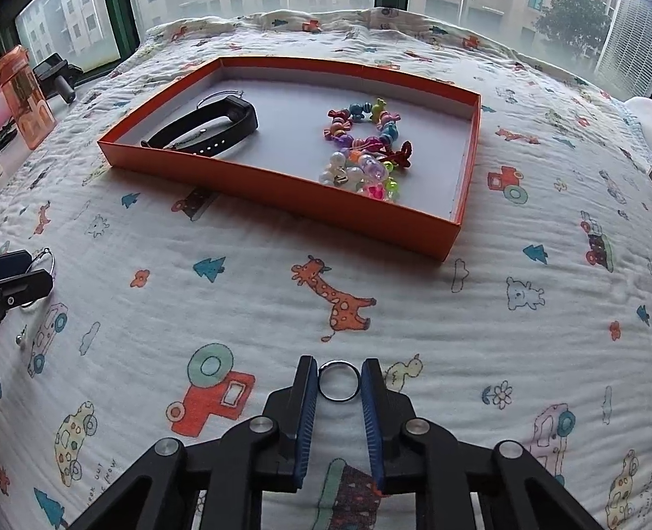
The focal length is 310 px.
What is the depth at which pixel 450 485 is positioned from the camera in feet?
0.169

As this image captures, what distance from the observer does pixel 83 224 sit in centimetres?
19.2

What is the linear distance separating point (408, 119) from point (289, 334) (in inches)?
8.40

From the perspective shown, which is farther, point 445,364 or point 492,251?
point 492,251

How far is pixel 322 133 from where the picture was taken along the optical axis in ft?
0.764

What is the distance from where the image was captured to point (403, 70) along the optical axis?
12.63 inches

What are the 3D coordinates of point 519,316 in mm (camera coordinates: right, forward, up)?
(102, 139, -26)

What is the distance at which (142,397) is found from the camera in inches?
4.71

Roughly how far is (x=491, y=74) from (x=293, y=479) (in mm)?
493

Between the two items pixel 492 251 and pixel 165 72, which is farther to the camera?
pixel 165 72

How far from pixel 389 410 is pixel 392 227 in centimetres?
9.5

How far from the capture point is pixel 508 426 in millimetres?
107

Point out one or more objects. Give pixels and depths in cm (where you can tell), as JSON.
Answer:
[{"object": "tray", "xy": [285, 191], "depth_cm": 16.7}, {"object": "small dark ring", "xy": [339, 381]}, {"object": "band", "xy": [207, 127]}]

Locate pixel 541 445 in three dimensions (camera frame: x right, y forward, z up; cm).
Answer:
(9.9, 9.9, -8.2)

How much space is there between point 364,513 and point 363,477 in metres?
0.016

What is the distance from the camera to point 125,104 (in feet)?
1.086

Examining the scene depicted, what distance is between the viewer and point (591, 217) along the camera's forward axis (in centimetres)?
18.3

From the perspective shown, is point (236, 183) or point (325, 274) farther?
point (236, 183)
